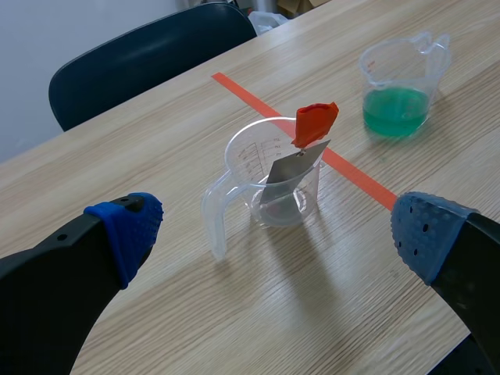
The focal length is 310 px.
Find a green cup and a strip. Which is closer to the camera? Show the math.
Green cup: at (398, 82), depth ≈ 32.5 cm
Strip: at (274, 176), depth ≈ 25.5 cm
Compare the depths: 25.5 < 32.5
Answer: strip
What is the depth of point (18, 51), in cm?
77.4
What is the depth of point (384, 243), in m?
0.297
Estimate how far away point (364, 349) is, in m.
0.243
